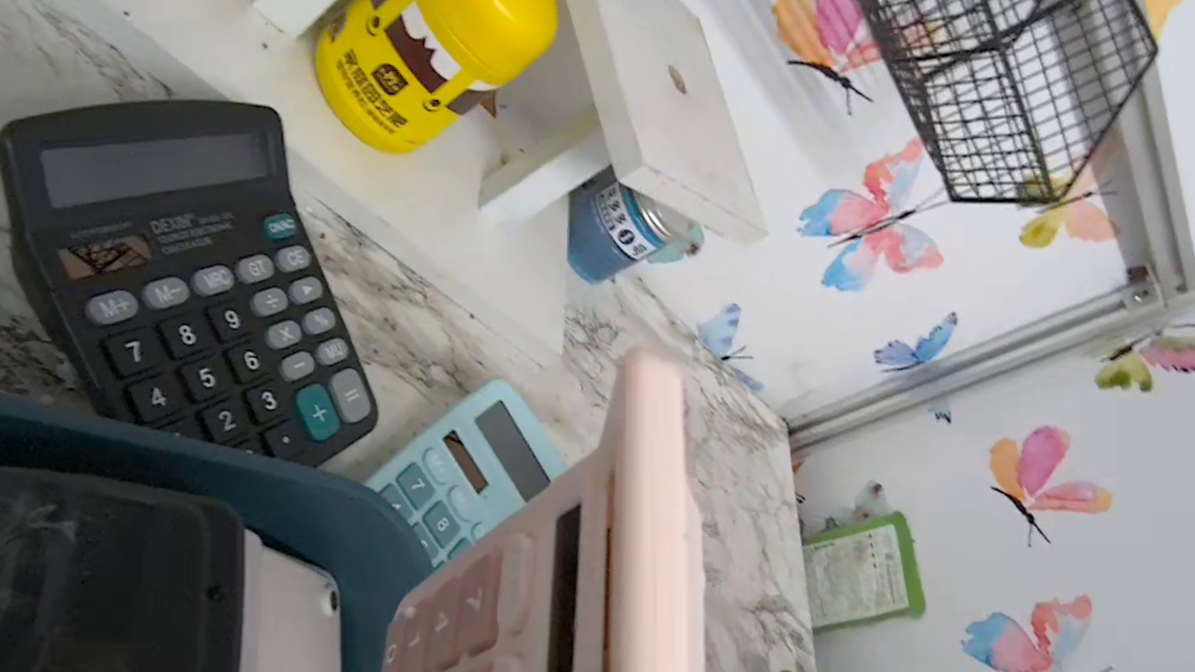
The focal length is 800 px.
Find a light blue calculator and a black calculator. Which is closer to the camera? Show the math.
Light blue calculator: pixel (478, 464), depth ≈ 41.0 cm
Black calculator: pixel (171, 278), depth ≈ 30.6 cm
Comparison: 30.6 < 41.0
Closer to the camera: black calculator
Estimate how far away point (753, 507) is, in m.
0.75
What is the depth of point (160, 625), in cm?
19.5
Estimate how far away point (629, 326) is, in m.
0.66
